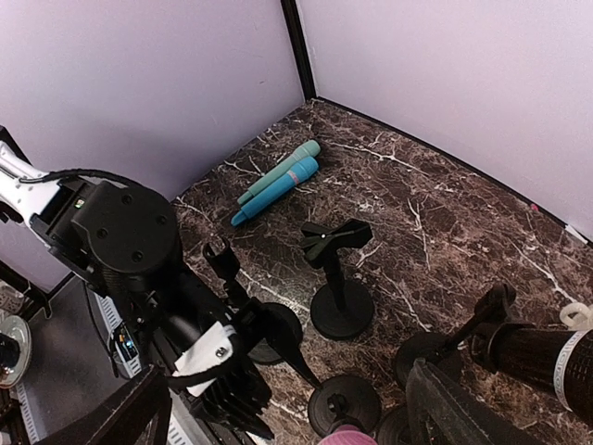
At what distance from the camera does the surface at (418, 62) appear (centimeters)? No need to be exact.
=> 60 cm
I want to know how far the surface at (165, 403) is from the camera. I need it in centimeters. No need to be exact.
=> 9 cm
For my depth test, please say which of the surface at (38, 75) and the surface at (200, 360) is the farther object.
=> the surface at (38, 75)
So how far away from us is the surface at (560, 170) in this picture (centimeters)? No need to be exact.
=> 47 cm
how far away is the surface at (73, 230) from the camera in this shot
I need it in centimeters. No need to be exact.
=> 23 cm
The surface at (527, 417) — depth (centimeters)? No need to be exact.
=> 34 cm
